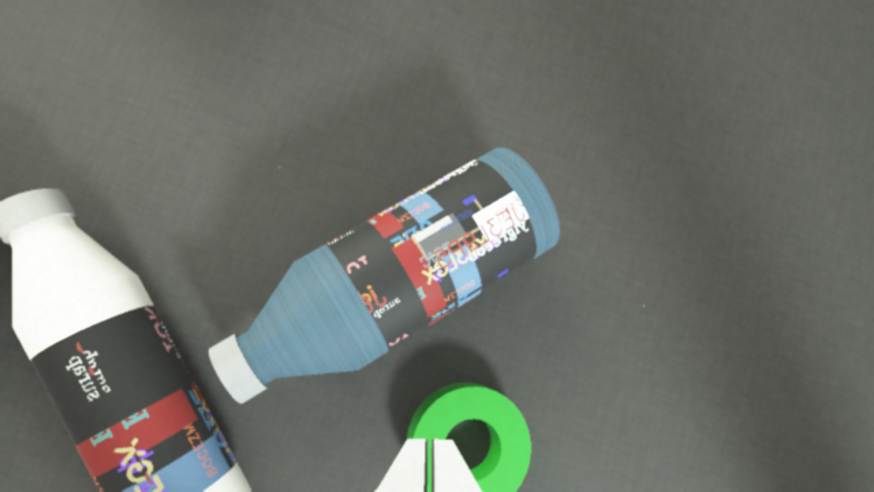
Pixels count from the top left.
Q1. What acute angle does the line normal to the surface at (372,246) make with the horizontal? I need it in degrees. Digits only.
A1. 57

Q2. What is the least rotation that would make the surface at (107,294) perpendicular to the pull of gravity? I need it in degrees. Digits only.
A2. 42

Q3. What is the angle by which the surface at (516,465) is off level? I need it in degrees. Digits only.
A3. 0

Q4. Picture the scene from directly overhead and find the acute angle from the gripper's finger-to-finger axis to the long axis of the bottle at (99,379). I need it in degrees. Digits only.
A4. 60

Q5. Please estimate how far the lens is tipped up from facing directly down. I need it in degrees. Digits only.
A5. 13

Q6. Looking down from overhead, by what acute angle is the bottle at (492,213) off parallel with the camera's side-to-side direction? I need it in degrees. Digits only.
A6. 31

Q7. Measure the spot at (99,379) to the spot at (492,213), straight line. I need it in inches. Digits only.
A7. 7

